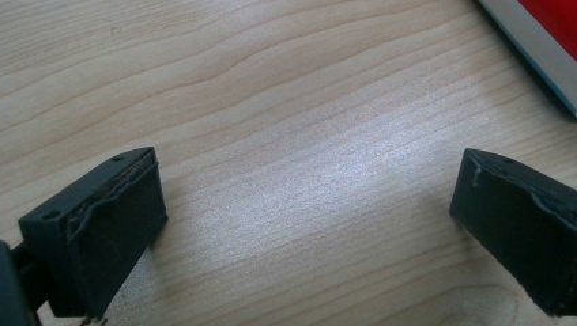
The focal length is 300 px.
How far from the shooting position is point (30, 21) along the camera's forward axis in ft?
0.426

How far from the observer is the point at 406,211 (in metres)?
0.100

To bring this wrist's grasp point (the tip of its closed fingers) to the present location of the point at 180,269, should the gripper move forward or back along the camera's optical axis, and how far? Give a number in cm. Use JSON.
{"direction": "back", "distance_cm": 2.0}

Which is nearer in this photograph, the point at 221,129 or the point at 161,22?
the point at 221,129

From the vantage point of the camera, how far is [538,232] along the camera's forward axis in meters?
0.060

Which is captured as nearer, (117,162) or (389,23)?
(117,162)

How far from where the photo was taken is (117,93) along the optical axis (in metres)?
0.116

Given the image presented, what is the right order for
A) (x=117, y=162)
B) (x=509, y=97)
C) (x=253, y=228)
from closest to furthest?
1. (x=117, y=162)
2. (x=253, y=228)
3. (x=509, y=97)

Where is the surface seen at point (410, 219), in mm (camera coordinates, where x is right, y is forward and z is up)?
(41, 99, -19)

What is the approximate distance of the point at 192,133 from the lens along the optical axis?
0.110 meters

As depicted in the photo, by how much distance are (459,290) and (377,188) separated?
0.039 m

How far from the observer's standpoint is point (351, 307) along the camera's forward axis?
3.48 inches

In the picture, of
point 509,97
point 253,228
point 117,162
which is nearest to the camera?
point 117,162

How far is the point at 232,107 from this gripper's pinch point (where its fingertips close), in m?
0.040

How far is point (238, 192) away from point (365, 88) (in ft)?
0.212

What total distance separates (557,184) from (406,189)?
0.140 feet

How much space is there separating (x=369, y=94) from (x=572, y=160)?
3.04 inches

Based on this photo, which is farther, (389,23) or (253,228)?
(389,23)

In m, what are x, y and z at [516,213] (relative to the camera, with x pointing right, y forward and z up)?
(0.050, 0.065, -0.011)

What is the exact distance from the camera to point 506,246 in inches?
2.70

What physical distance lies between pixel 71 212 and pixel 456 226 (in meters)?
0.106

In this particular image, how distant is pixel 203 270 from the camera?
0.092 meters

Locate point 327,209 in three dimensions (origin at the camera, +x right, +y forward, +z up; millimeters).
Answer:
(13, 100, -16)

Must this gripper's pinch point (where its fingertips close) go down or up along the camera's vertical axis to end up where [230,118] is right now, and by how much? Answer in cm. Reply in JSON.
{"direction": "up", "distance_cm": 1.9}

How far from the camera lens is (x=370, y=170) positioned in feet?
0.346

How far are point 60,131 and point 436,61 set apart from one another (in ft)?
0.498

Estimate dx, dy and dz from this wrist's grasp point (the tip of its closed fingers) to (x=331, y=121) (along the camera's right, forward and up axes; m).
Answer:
(0.006, 0.001, 0.018)
